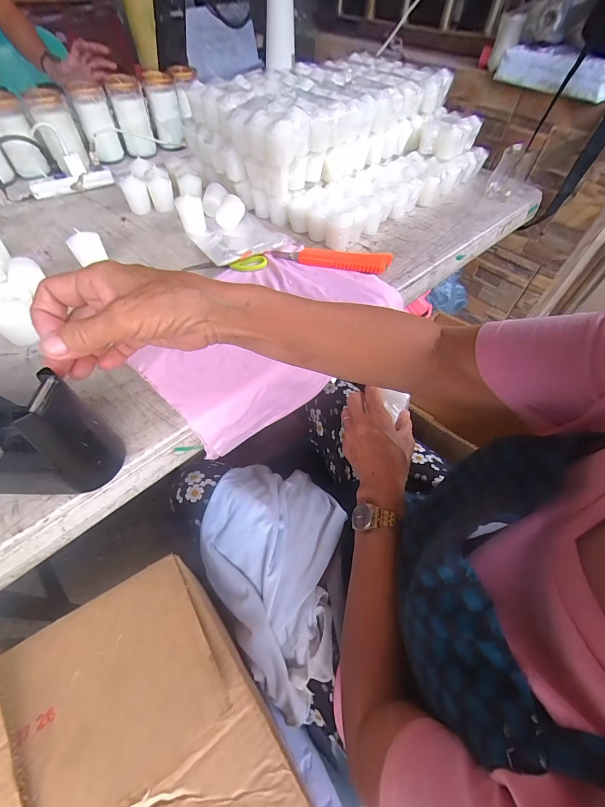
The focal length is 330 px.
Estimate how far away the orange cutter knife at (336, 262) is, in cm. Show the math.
Edge pixels: (292, 256), (391, 264)
Real size across the line of sight ~ 14.2 cm
Size in the image = sqrt((391 - 292)**2 + (264 - 256)**2) = 99 px
Distance from the camera = focal length * real size / size in the image = 330 * 14.2 / 99 = 47.3 cm
